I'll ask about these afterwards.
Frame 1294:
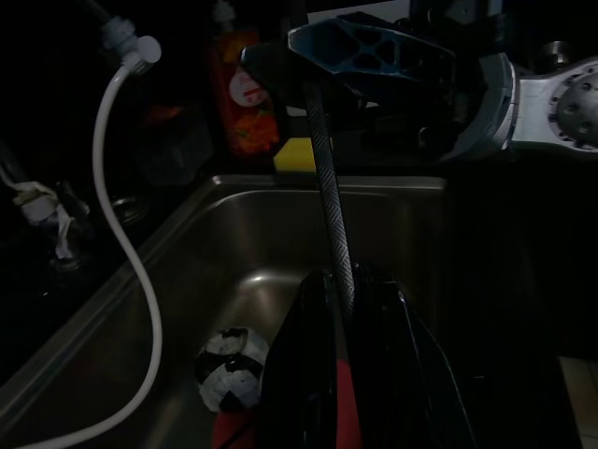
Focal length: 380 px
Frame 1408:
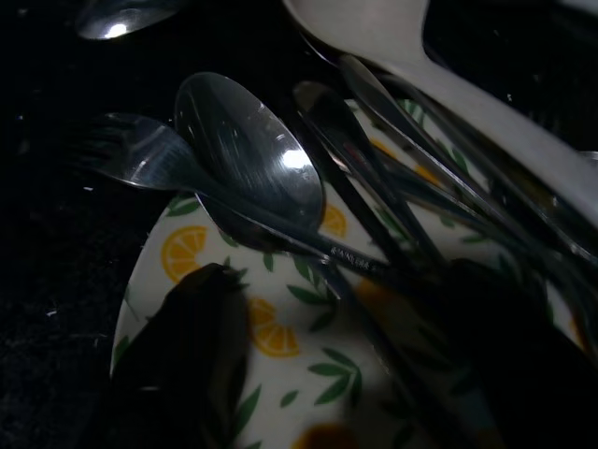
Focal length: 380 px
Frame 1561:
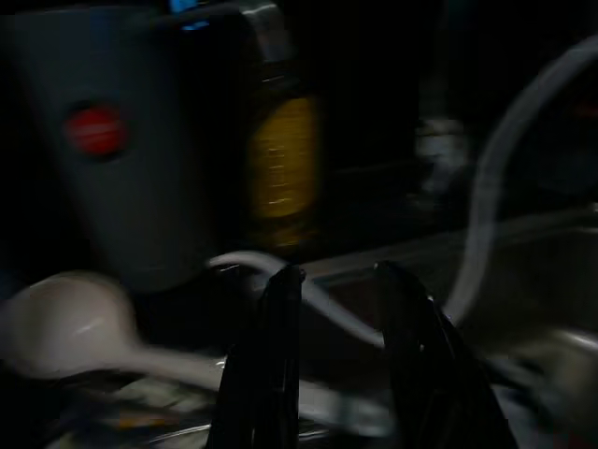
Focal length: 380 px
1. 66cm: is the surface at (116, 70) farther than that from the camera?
no
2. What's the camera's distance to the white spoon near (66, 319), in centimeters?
27.4cm
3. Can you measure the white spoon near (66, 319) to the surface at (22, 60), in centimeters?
18.6cm
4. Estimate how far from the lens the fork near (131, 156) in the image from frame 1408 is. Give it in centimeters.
11.6cm
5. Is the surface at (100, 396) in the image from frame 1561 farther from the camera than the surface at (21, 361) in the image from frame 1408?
yes
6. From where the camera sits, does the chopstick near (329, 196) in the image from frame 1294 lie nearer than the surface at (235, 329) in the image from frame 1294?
yes
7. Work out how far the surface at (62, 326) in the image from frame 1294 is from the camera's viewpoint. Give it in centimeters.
39.9cm
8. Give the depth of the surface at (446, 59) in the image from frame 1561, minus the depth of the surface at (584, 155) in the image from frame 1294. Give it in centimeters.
21.3cm
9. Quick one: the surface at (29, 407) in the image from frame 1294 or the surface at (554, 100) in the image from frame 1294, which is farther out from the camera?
the surface at (29, 407) in the image from frame 1294
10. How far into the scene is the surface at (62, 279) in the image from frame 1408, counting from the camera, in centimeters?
11.7cm
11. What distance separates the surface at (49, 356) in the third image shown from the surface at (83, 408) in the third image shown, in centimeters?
5.3cm
